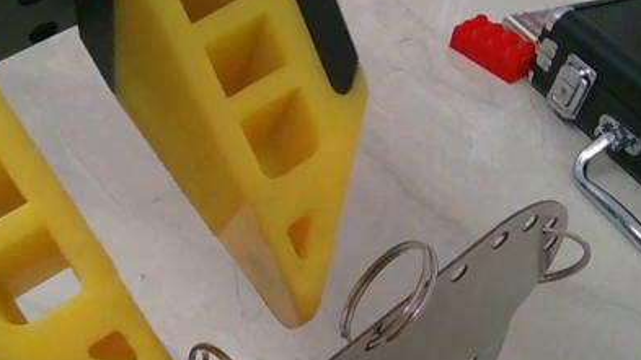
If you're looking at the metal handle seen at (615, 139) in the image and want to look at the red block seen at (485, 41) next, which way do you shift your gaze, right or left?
left
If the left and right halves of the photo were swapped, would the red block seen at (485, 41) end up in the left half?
yes
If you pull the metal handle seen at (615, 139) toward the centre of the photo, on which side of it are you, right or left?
left
